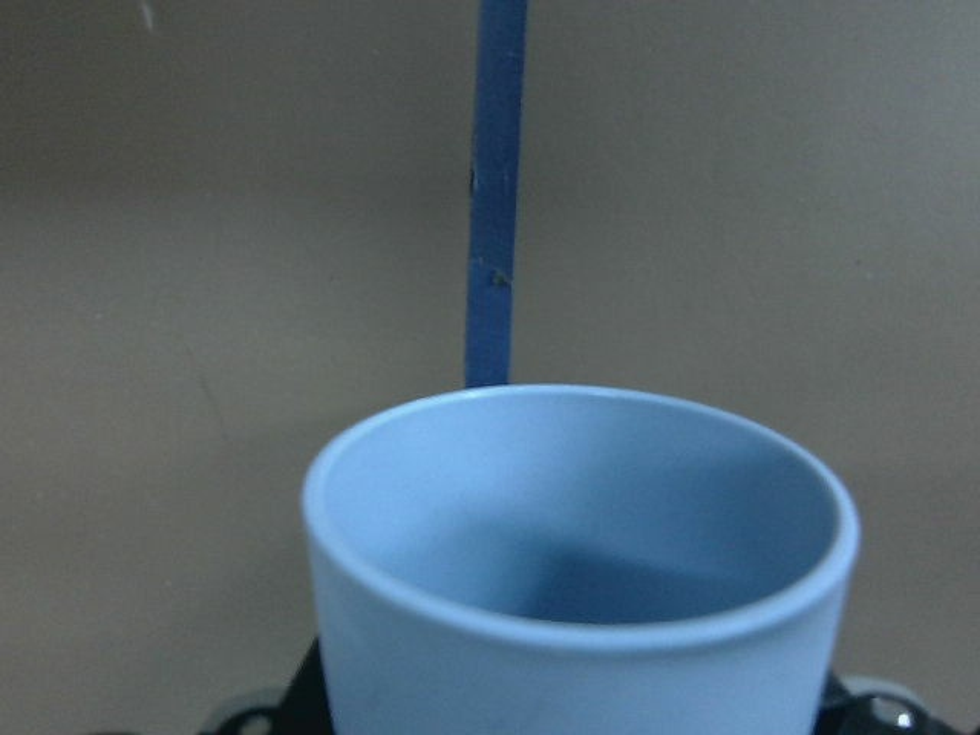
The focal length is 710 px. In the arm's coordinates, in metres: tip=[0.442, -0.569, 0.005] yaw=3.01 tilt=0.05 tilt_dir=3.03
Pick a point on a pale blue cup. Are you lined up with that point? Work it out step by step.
Pale blue cup: pixel (581, 599)
Going straight down, the gripper lands at: (545, 622)
Gap right in the image ≈ 0.008 m
Gap up in the image ≈ 0.005 m
Image right, in the arm's axes = (cos(yaw), sin(yaw)) = (cos(3.01), sin(3.01)) = (-0.991, 0.131)
Image up, in the arm's axes = (-sin(yaw), cos(yaw)) = (-0.131, -0.991)
Move = gap right × image right + gap up × image up = 0.008 × (-0.991, 0.131) + 0.005 × (-0.131, -0.991) = (-0.009, -0.004) m
Target = tip + move = (0.442, -0.569) + (-0.009, -0.004) = (0.433, -0.573) m
Distance to move = √((-0.009)² + (-0.004)²) = 0.010 m
Lined up (within 0.02 m)? 0.010 < 0.02, so yes
